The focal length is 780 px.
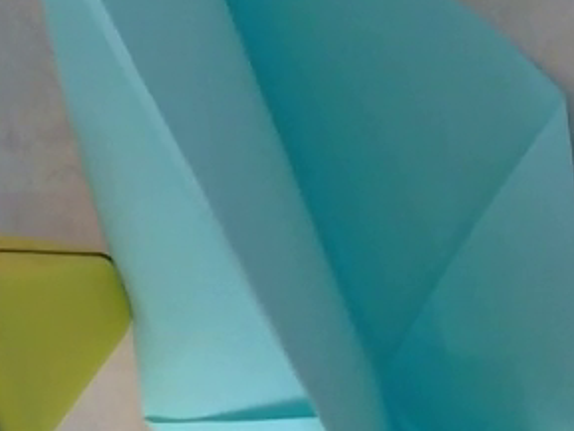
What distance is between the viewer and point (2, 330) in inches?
5.20

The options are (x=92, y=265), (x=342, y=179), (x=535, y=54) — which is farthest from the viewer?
(x=92, y=265)

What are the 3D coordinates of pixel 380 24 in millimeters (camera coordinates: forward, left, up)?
(121, -14, 29)

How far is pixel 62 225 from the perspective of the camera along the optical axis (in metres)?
0.191

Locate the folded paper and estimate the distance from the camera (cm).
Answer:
(346, 267), 13.2 cm

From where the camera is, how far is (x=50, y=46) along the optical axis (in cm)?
18.1

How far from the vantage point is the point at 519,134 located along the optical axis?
0.108 meters

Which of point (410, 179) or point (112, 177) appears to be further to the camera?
point (112, 177)

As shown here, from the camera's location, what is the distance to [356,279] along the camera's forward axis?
0.430 ft

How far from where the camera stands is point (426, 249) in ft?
0.396

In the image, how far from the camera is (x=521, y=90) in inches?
4.20

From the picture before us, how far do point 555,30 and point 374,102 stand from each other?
3.1 cm

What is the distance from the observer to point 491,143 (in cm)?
11.1

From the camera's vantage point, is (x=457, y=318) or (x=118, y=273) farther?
(x=118, y=273)

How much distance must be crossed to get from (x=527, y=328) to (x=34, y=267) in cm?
8.7

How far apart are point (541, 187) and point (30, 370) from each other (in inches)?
3.53

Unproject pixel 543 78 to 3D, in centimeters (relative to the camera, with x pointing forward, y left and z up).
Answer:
(10.4, -3.5, 1.8)

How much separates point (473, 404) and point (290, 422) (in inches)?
1.47
